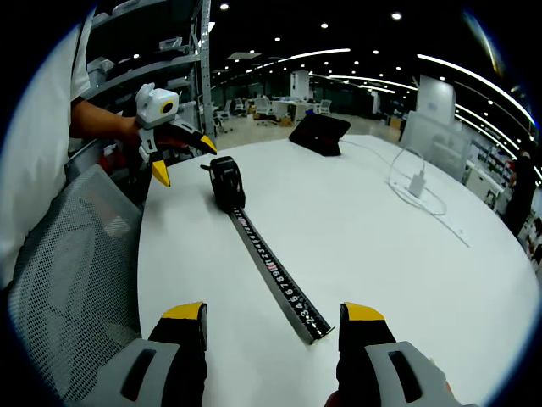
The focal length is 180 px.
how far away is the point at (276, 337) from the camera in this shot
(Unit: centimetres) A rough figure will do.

15cm

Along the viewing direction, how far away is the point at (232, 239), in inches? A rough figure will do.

11in

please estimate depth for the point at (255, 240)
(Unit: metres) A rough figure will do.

0.25m

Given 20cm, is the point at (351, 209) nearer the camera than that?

no

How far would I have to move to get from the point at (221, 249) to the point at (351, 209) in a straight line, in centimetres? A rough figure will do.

24cm

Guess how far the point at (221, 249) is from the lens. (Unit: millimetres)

250mm

